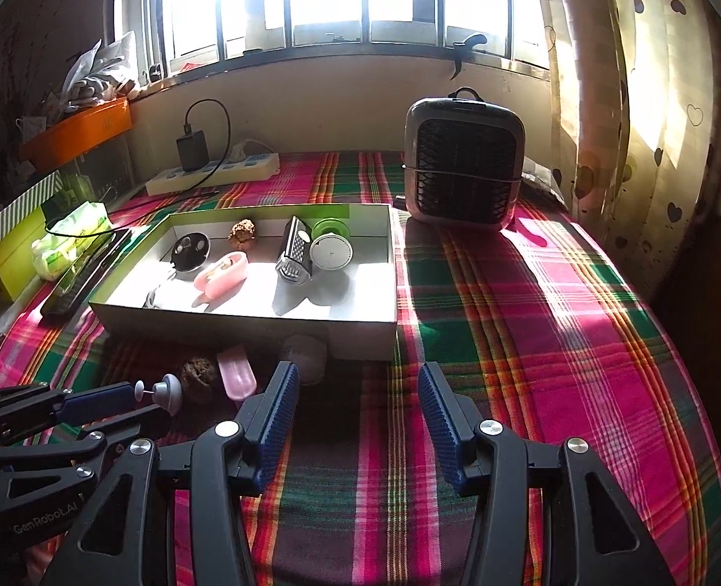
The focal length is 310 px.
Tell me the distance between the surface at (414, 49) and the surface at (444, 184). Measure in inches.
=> about 14 in
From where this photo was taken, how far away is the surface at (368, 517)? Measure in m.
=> about 0.12 m
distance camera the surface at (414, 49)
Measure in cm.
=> about 42 cm
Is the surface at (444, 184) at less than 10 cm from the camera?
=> nope
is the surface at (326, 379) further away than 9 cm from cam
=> yep
